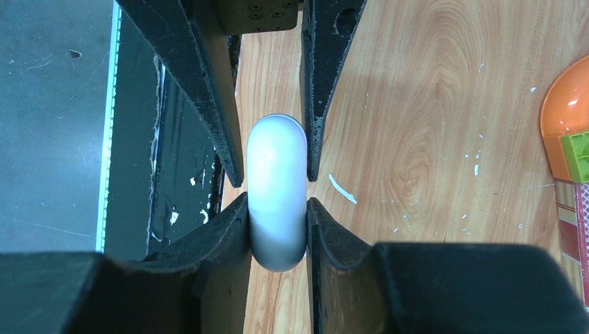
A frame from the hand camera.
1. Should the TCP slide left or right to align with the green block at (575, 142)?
right
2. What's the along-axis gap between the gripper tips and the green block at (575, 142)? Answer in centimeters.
5.3 centimeters
